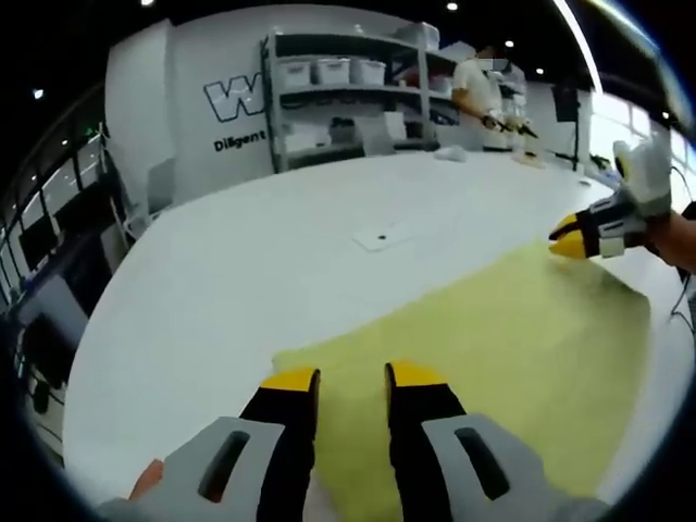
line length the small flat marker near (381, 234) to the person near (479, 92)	143.3 cm
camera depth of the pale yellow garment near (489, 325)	15.2 cm
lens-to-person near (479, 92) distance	99.2 cm
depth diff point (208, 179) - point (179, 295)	166.7 cm
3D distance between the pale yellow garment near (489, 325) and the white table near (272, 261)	23.4 cm
